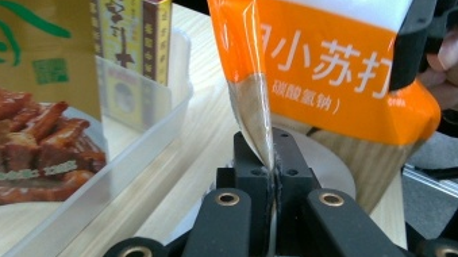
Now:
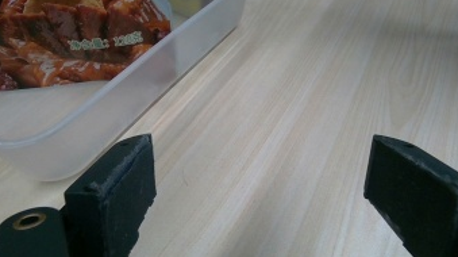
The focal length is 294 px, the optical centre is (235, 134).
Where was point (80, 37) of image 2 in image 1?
[6, 169]
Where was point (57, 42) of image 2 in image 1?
out of view
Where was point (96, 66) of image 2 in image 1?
[23, 191]
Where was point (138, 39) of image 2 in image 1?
[71, 167]
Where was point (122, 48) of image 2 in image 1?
[53, 175]
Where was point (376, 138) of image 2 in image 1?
on the gripper
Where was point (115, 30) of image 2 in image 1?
[47, 161]
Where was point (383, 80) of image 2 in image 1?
hidden
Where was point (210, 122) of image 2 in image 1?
hidden
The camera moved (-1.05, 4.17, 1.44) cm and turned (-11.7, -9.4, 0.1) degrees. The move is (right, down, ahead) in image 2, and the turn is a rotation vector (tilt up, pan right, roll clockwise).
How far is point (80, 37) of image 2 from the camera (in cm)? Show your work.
In image 1: (6, 169)
Lens distortion: small
Corrected for the turn = (6, 169) rotated by (11.7, 9.4, -0.1) degrees = (76, 108)
Parallax in y = 108 - 37 = 71 px
Pixels from centre = 108 - 134 = -26 px
Depth = (focal length × move down - pixels from centre × move ahead) / parallax = (294 × 4.17 - (-26) × 1.44) / 71 = (1225.98 - (-37.44)) / 71 = 1263.42 / 71 = 17.8 cm
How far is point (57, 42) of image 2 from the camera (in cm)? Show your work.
In image 1: out of view, so can't triangulate
Depth by eye ≈ 17.5 cm
